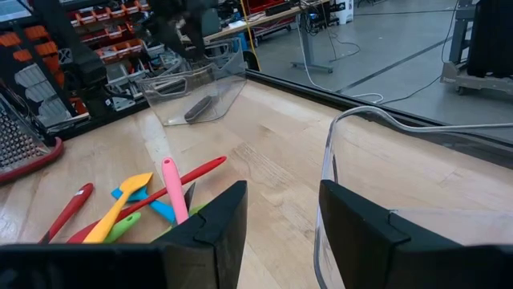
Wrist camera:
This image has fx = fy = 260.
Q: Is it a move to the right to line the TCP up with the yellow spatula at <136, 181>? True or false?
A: False
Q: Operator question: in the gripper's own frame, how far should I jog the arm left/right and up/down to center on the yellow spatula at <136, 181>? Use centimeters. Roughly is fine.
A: 18 centimeters left; 12 centimeters down
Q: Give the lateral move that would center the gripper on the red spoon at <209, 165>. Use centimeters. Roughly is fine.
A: 8 centimeters left
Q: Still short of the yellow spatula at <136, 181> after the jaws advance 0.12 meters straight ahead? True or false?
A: True
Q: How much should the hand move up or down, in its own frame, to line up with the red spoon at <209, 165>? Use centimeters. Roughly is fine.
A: 9 centimeters down
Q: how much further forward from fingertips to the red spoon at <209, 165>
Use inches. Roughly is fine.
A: Approximately 9 inches
